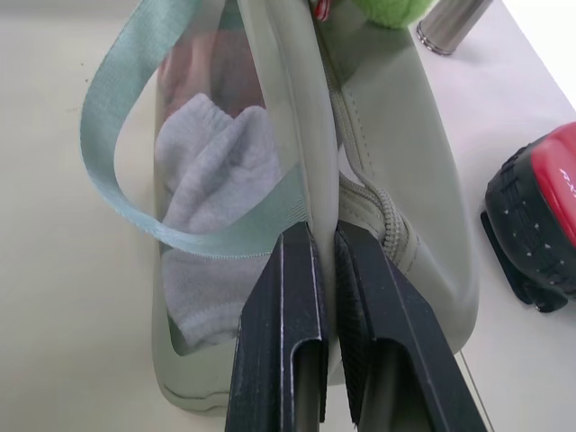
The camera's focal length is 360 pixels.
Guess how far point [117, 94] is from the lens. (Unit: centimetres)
15.5 cm.

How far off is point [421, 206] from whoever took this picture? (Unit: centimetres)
11.1 cm.

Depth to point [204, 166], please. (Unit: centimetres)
18.1 cm.

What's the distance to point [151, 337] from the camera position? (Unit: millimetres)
195 mm.

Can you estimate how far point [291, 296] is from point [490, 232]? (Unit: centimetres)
34.0 cm.

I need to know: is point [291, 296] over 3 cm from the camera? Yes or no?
Yes.

